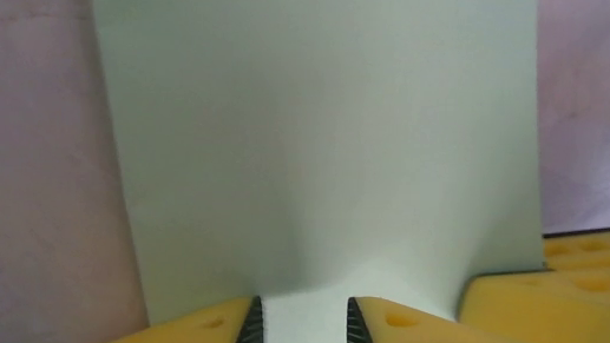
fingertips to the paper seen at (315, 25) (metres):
0.057
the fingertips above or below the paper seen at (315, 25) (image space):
below
